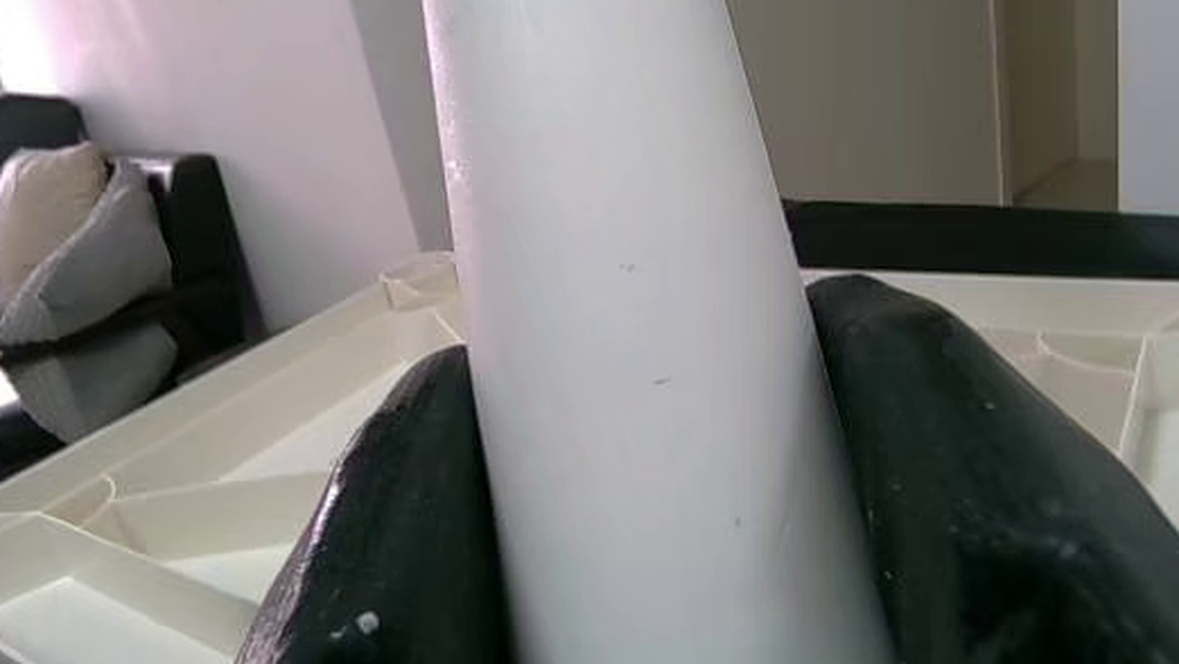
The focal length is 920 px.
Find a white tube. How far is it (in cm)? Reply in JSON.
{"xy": [703, 638], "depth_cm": 6.8}
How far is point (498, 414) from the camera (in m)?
0.077
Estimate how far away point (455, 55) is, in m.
0.088
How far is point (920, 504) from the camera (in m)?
0.061
